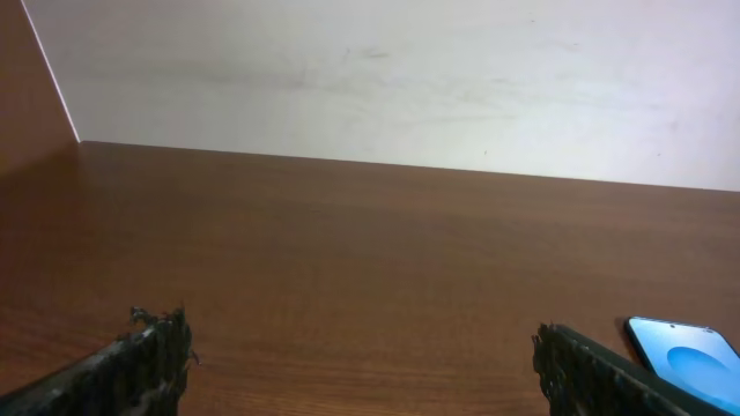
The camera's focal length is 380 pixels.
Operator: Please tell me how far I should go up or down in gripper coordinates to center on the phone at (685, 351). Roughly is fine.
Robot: down 7 inches
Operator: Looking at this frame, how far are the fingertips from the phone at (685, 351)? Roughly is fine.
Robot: 14 inches
